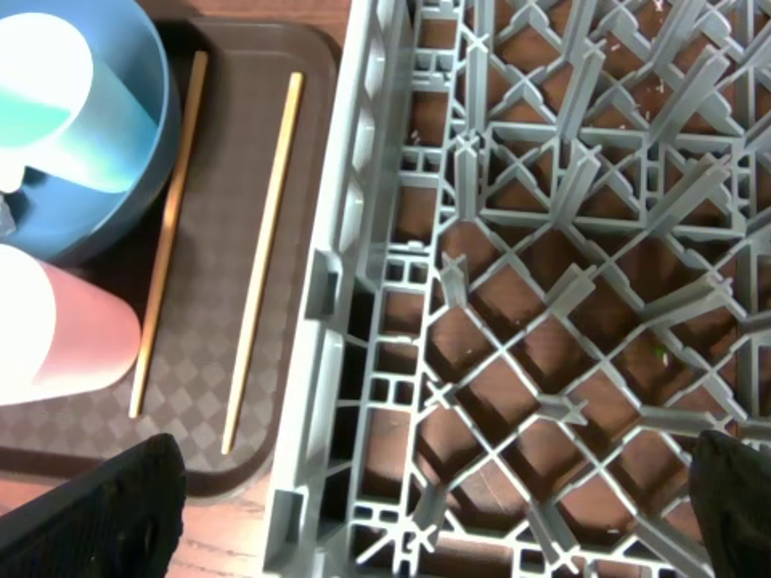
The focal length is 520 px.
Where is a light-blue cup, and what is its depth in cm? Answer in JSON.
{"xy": [39, 103], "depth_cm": 29.1}
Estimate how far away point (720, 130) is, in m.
0.302
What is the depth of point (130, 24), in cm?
31.5
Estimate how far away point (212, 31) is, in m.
0.349
